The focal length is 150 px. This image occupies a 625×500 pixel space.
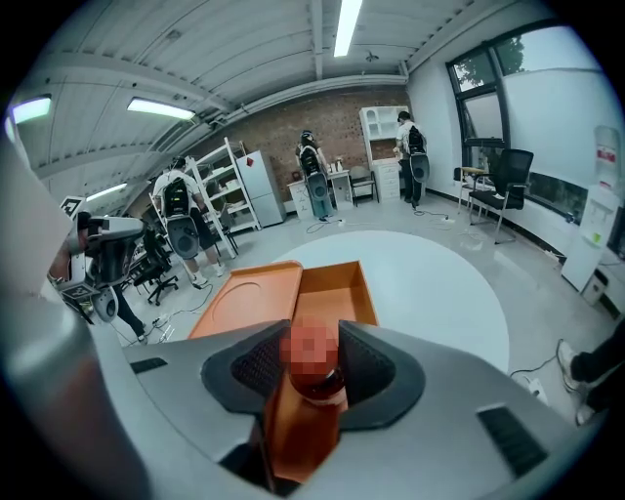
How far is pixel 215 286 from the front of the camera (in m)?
1.64

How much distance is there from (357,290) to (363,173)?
10.953ft

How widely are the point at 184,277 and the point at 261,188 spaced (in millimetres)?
2248

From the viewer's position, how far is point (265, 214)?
309.4cm

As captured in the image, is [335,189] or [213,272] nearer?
[213,272]

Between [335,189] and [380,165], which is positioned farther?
[335,189]

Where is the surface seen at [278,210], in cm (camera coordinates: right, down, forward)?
(-73.3, -82.9, 304.8)

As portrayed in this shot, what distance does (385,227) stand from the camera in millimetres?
1859

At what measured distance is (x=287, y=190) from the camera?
3417mm

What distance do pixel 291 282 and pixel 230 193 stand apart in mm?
4093

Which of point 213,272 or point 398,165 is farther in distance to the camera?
point 398,165

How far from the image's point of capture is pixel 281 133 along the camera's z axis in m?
2.76

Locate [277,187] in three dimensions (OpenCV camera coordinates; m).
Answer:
(-0.851, -1.502, 3.349)

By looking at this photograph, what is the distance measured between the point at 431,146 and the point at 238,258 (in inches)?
165.10

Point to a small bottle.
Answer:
(317,383)

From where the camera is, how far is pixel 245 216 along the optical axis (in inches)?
143.43

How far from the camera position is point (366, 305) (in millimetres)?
179

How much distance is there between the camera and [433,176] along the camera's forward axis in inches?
94.15
